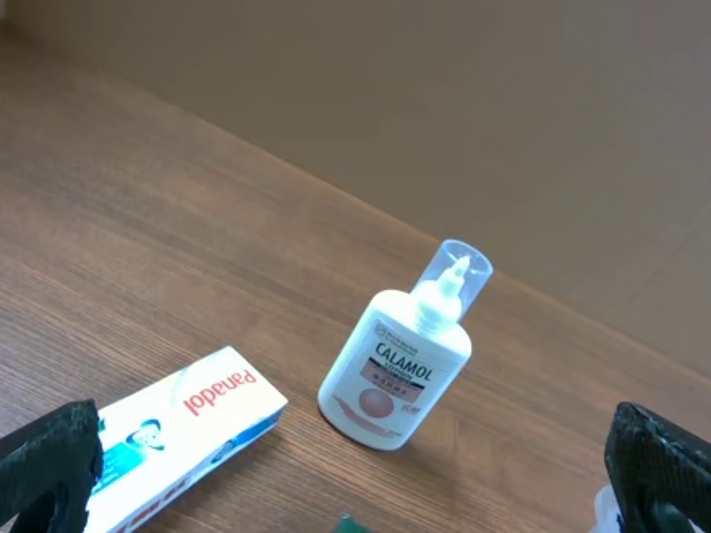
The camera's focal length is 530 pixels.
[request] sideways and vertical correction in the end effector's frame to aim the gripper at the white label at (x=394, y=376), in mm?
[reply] It's 21mm to the right and 124mm down.
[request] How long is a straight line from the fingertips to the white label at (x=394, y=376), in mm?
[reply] 203mm, roughly.
